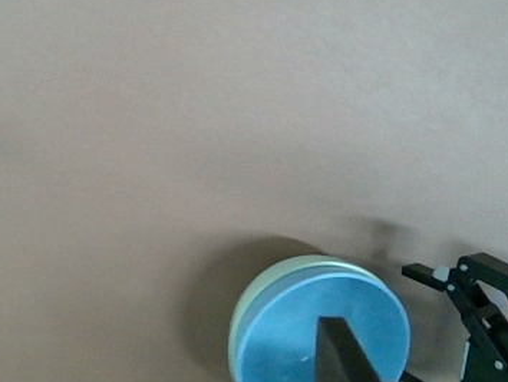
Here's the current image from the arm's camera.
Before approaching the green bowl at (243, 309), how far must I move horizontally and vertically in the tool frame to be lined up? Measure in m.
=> right 0.050 meters; down 0.086 meters
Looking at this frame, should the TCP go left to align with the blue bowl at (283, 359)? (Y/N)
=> N
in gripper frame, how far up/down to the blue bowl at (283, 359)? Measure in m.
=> down 0.139 meters
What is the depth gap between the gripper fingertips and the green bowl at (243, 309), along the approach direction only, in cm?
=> 23.5 centimeters
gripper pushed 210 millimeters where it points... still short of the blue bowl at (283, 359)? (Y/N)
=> Y
